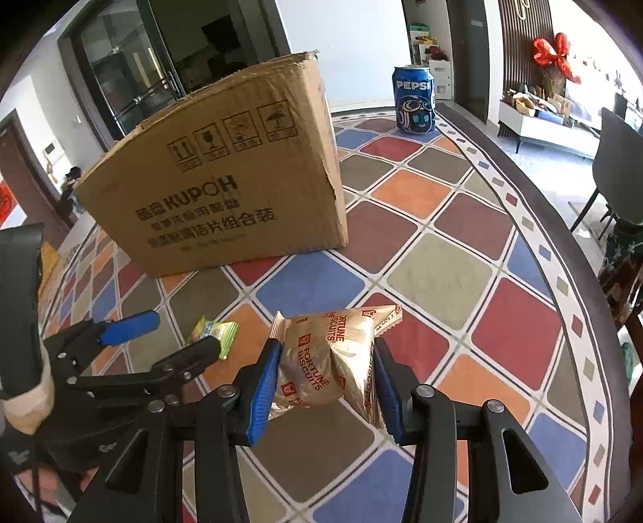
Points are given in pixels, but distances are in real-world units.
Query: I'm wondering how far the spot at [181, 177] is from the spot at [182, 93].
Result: 1.583 m
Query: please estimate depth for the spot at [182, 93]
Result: 1.014 m
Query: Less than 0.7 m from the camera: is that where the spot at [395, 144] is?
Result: yes
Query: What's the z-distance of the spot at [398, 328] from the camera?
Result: 0.158 m
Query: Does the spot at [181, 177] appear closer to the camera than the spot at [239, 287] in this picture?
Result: yes
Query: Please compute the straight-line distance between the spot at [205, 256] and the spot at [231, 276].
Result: 0.032 m
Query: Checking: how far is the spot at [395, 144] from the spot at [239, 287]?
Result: 0.278 m
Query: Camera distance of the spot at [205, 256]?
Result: 0.211 m
